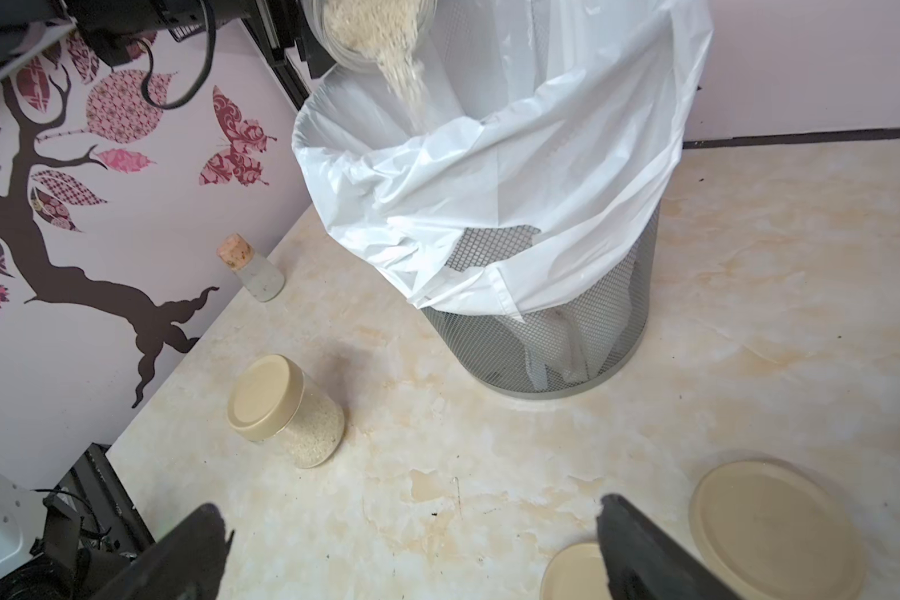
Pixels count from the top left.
from the fingertips, is the jar at [282, 410] under 10 centimeters away
A. Yes B. No
Answer: B. No
In the approach direction, what's the distance between the fingertips and the round beige lid at [773, 532]?
A. 10 centimeters B. 2 centimeters C. 5 centimeters
Answer: A. 10 centimeters
how far is the round beige lid at [773, 532] off the gripper centerline, left or right?
A. right: 24 centimeters B. left: 24 centimeters
Answer: A. right: 24 centimeters
